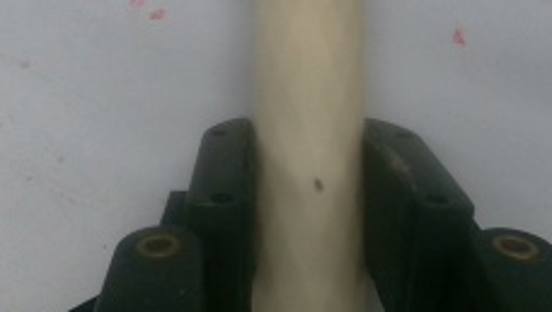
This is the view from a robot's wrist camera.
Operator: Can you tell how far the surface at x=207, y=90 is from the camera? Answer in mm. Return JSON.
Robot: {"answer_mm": 120}
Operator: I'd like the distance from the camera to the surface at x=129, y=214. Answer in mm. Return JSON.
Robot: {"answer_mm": 112}
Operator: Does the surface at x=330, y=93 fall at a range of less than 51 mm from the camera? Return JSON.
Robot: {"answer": false}
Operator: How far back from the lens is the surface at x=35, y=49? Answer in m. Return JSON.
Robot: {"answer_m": 0.121}
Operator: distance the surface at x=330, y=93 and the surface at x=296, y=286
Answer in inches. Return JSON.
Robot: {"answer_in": 1.3}
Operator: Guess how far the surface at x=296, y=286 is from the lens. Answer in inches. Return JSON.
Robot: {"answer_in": 3.3}
